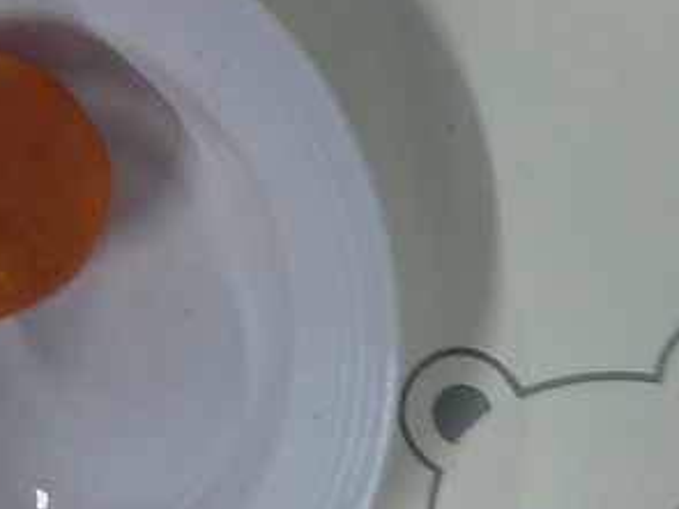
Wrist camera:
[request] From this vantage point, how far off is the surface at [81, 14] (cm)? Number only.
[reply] 28.1
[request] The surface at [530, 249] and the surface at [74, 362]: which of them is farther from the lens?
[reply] surface at [74, 362]
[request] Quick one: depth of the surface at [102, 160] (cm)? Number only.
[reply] 28.4
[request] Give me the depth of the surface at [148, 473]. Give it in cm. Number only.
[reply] 32.4
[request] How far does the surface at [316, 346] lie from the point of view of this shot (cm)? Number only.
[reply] 27.7
